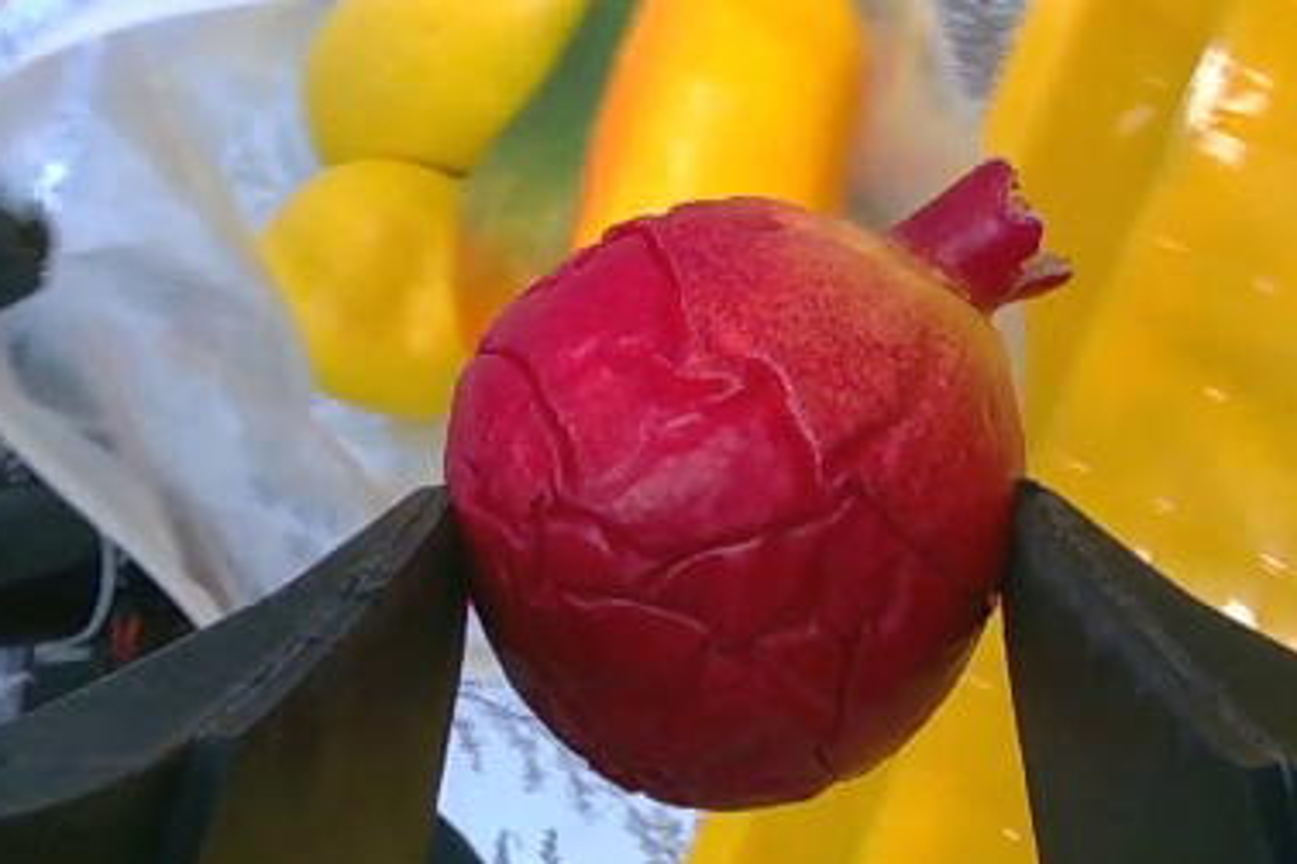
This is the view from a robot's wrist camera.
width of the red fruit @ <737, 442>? About 2.2 inches
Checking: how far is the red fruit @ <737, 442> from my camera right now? About 4.9 inches
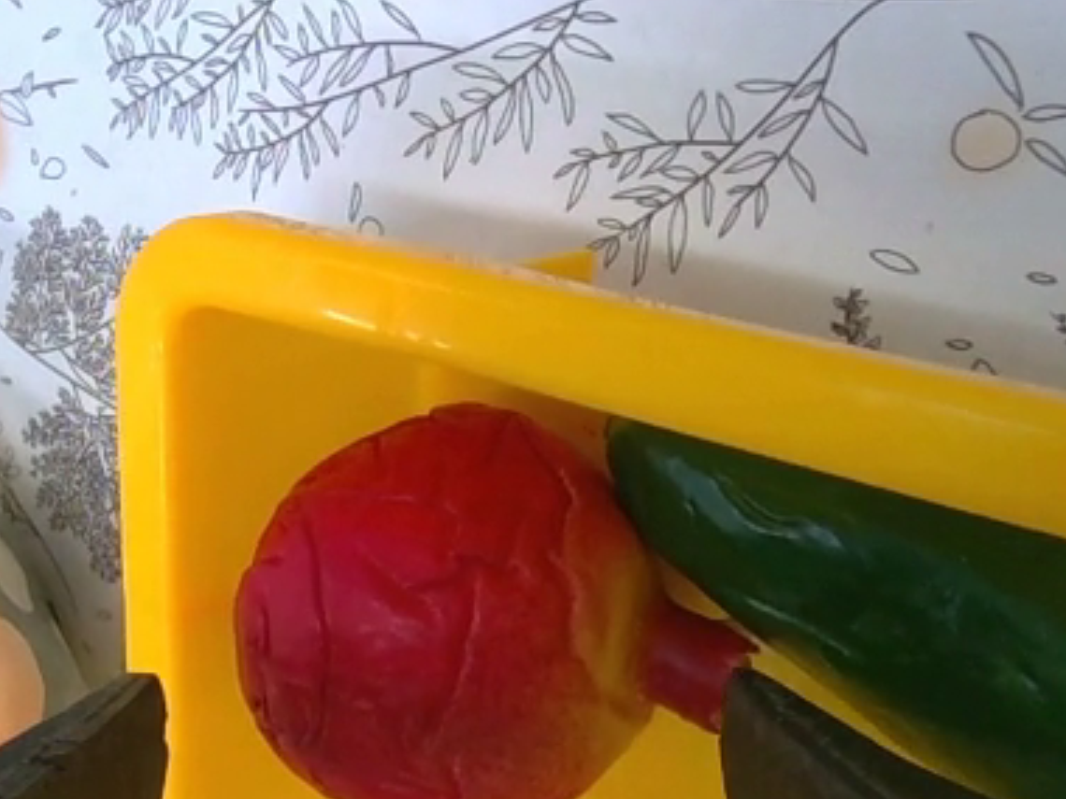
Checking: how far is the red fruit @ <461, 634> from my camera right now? About 5.8 inches
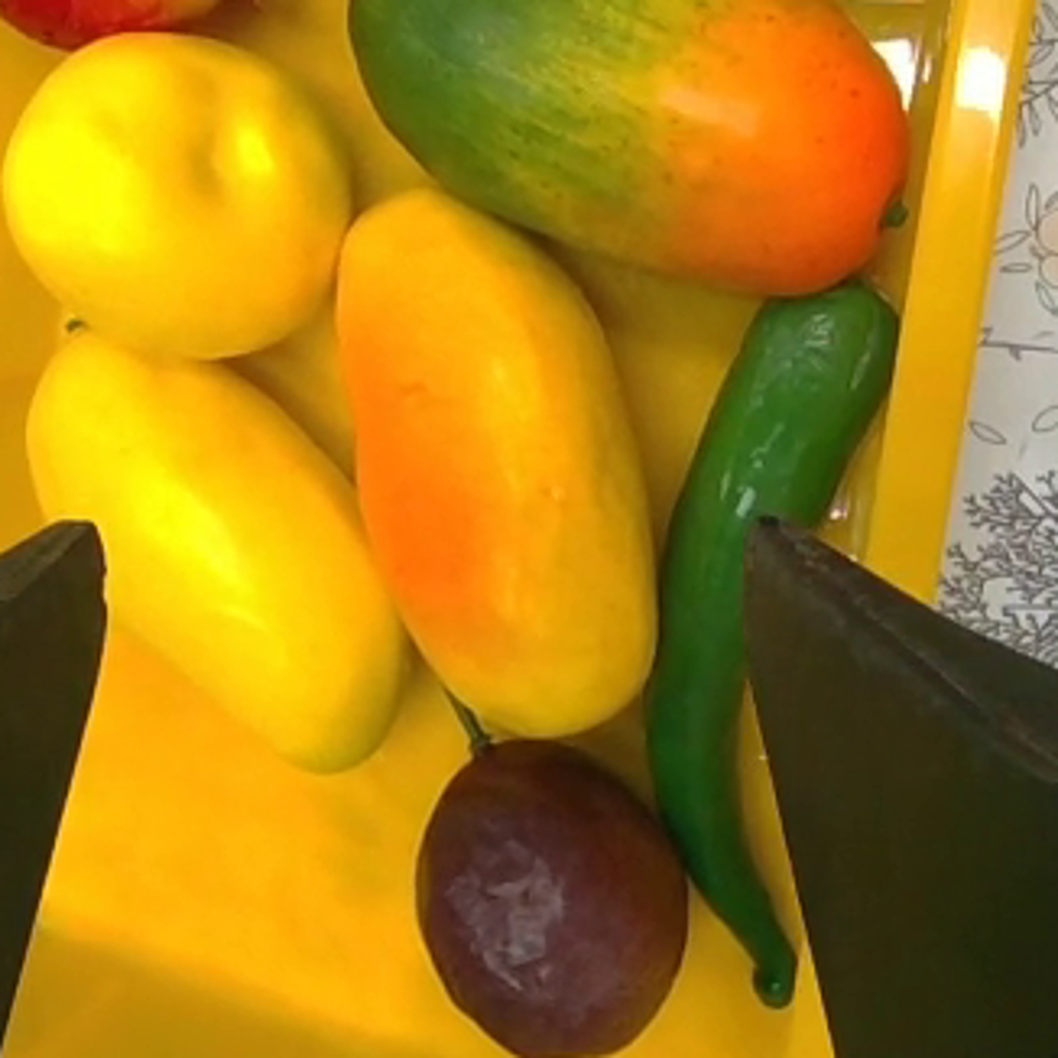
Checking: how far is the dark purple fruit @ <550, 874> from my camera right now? About 10.1 inches
